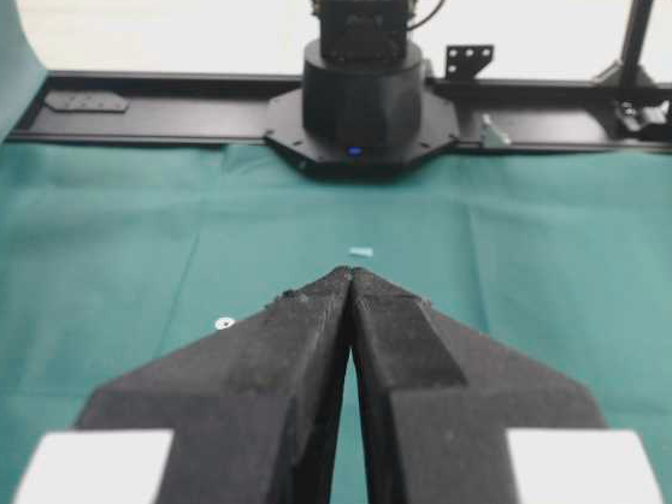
So how far away from us is point 305,75 in this picture? Reply in plain English. Answer: 70.7cm from the camera.
Estimate the camera's range to point 9,92. Reply in plain English. Answer: Around 69.9cm.
How far off is point 106,309 from whoever took this picture? Reply in plain English. Answer: 52.8cm or so.
